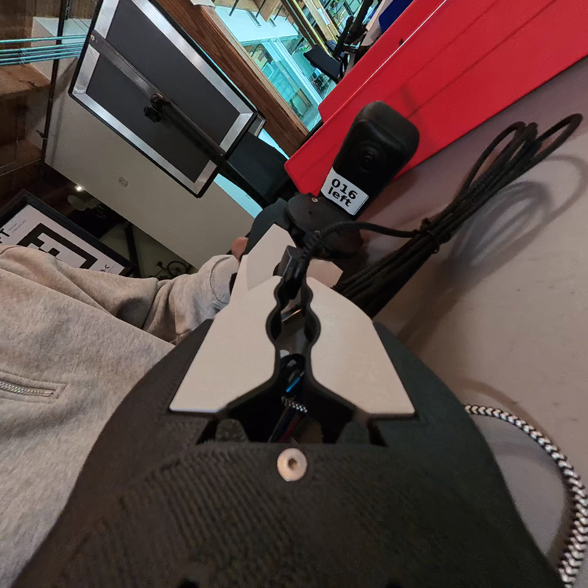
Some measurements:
**What's the z-distance of the spot at (578, 295) from the camera? (in cm) Format: JSON**
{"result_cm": 11.2}

**What's the z-distance of the desk at (509, 286) from the camera? (in cm) Format: JSON**
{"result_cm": 13.6}

**What's the z-distance of the spot at (245, 105) from the camera? (in cm) Format: JSON**
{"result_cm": 54.0}

